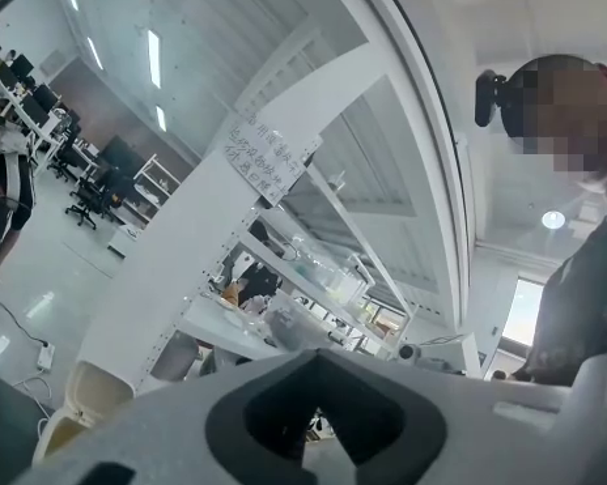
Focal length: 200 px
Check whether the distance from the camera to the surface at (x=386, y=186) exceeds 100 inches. No
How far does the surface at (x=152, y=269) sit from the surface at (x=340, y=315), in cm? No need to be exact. They're about 103 centimetres apart.
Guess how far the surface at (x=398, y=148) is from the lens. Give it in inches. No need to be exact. 53 inches, roughly.
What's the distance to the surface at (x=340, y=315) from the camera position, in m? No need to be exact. The surface at (x=340, y=315) sits about 1.17 metres away.
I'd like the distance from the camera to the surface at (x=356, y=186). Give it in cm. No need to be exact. About 245 centimetres from the camera.
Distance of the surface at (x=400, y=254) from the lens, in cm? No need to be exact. It's 318 centimetres away.
